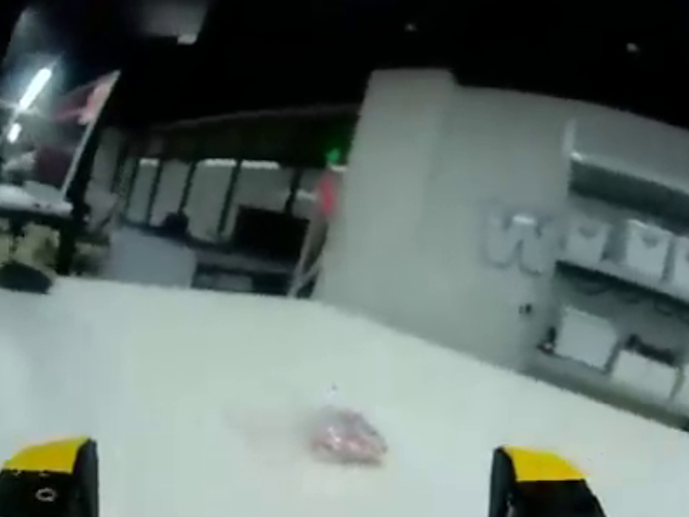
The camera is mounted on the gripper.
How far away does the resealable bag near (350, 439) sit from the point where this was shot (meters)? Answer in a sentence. From where the picture was taken, the resealable bag near (350, 439) is about 0.28 m away.
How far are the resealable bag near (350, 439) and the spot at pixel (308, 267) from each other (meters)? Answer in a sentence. The real-world distance between the resealable bag near (350, 439) and the spot at pixel (308, 267) is approximately 2.72 m.
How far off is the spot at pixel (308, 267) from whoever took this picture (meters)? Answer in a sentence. Relative to the camera, the spot at pixel (308, 267) sits at a depth of 2.98 m.
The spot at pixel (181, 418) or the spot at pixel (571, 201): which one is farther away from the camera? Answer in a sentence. For the spot at pixel (181, 418) versus the spot at pixel (571, 201), the deeper object is the spot at pixel (571, 201).
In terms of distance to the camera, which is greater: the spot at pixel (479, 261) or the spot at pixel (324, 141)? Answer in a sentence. Depth comparison of the spot at pixel (479, 261) and the spot at pixel (324, 141): the farther is the spot at pixel (324, 141).
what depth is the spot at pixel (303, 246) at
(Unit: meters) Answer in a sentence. The picture puts the spot at pixel (303, 246) at a depth of 3.01 m.
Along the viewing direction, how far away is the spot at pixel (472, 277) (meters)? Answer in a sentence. The distance between the lens and the spot at pixel (472, 277) is 2.62 m.
